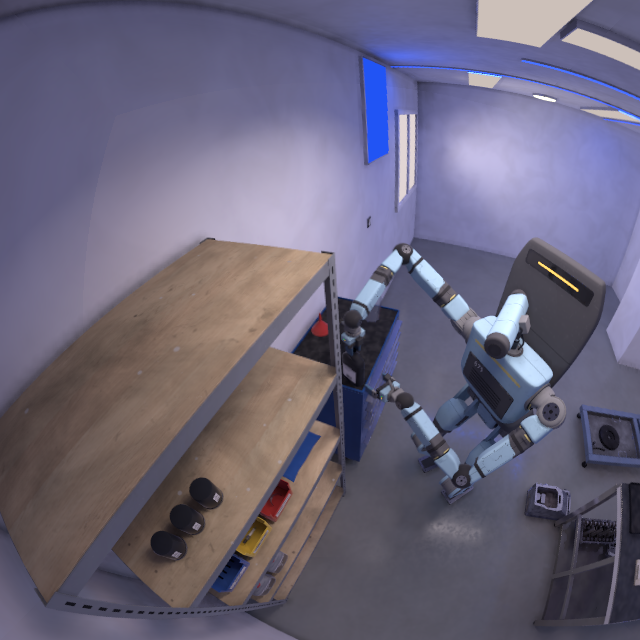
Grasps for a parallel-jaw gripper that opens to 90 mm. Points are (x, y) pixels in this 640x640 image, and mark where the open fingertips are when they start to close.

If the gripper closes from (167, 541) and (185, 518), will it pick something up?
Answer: No

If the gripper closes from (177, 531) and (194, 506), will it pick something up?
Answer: Yes

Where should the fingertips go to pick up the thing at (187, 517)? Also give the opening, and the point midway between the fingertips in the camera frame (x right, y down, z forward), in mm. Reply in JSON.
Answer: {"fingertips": [[179, 533], [194, 505]], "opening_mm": 88, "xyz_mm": [-329, 493, 583]}

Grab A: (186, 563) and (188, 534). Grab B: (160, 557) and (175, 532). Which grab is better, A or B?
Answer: B

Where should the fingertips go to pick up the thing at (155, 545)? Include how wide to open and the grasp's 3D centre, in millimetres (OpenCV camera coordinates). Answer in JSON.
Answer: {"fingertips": [[163, 560], [172, 530]], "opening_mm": 86, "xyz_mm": [-368, 547, 523]}

